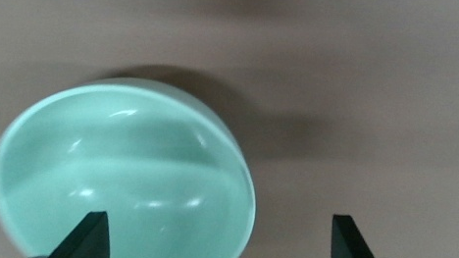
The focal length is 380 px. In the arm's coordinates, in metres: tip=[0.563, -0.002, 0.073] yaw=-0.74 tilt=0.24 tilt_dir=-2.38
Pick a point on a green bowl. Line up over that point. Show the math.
Green bowl: at (131, 149)
Spot straight below the gripper: (230, 152)
Error right in the image ≈ -0.061 m
Error up in the image ≈ -0.006 m
Image right, in the arm's axes = (cos(yaw), sin(yaw)) = (cos(-0.74), sin(-0.74)) = (0.738, -0.674)
Image up, in the arm's axes = (-sin(yaw), cos(yaw)) = (0.674, 0.738)
Move = error right × image right + error up × image up = -0.061 × (0.738, -0.674) + (-0.006) × (0.674, 0.738) = (-0.049, 0.037) m
Target = tip + move = (0.563, -0.002) + (-0.049, 0.037) = (0.514, 0.035) m
Distance to move = √((-0.049)² + 0.037²) = 0.061 m
Already lined up (within 0.02 m)? 0.061 ≥ 0.02, so no
